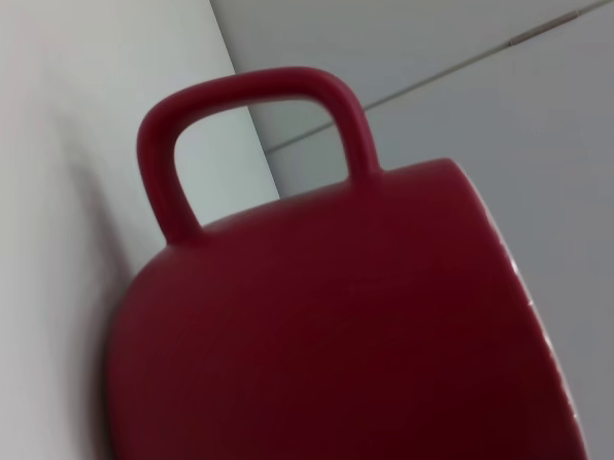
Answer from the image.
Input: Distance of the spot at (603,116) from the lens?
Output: The spot at (603,116) sits about 40.2 cm away.
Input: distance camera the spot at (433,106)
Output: It's roughly 42.1 cm from the lens.
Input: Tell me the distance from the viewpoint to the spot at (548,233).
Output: The spot at (548,233) sits about 42.7 cm away.
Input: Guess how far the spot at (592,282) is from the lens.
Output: Depth: 43.0 cm.
